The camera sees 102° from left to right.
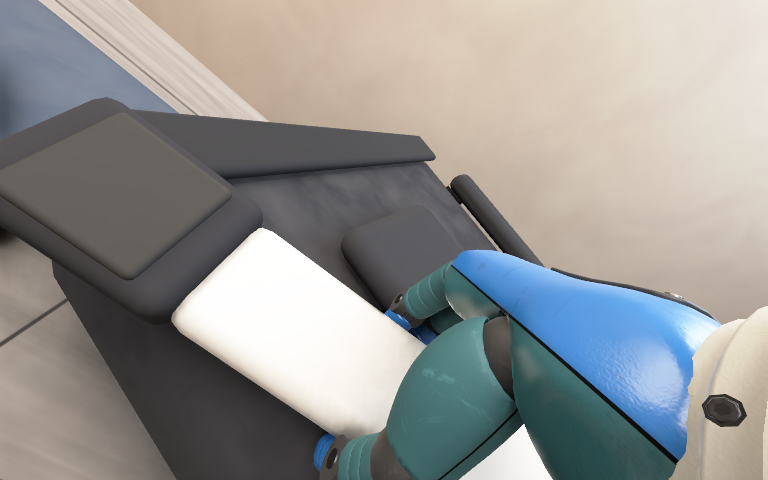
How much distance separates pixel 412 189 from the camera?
39.0 cm

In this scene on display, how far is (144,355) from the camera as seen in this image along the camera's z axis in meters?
0.157

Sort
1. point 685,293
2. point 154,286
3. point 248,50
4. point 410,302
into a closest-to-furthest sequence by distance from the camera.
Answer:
point 154,286, point 410,302, point 248,50, point 685,293

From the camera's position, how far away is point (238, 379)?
15.5 cm

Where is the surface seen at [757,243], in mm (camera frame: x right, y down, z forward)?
(1364, 13, 1146)

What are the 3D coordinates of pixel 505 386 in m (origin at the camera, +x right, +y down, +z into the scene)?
(0.029, 0.035, 0.075)

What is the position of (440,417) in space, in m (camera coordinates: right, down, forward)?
(0.014, 0.044, 0.078)

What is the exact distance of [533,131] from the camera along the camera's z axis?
1.096 m

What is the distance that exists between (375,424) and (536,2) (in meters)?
1.183

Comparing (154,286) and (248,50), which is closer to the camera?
(154,286)

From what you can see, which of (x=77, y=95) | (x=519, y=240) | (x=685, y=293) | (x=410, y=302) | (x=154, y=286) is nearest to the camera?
(x=154, y=286)

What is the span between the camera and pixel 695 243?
1191 mm

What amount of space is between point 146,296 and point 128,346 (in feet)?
0.258

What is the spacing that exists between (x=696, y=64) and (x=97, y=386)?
4.734 ft

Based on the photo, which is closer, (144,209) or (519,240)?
(144,209)

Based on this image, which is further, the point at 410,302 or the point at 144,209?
the point at 410,302

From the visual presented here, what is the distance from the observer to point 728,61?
0.897 metres

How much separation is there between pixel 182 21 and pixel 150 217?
1.434 meters

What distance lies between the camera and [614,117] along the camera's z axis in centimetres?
102.5

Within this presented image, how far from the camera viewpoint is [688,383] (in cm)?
4.6

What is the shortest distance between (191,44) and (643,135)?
5.335ft

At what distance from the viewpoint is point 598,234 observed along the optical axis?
1.248 metres

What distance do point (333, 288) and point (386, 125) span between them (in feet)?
3.733
